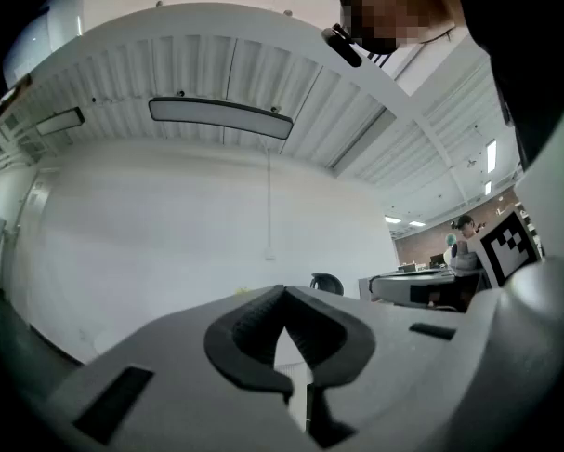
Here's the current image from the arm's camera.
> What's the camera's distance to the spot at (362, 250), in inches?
63.7 in
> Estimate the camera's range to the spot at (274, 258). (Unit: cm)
116.8 cm
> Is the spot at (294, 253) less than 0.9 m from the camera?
no
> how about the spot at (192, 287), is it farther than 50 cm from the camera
yes
